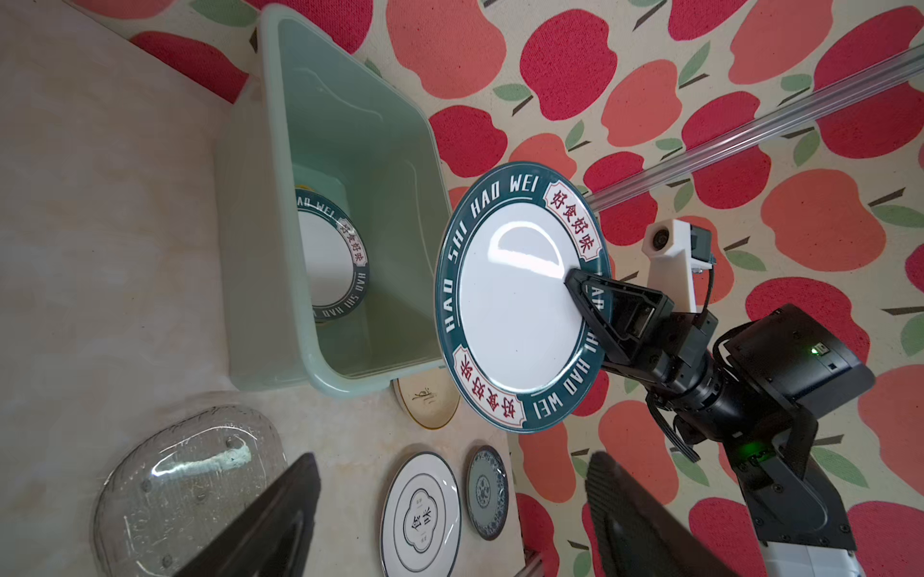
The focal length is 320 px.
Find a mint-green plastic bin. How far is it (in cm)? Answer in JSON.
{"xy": [322, 129], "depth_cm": 46.1}
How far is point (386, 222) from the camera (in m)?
0.527
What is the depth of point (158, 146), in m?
0.365
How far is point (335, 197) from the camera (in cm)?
55.3
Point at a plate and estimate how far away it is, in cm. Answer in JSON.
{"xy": [518, 341], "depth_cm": 24.2}
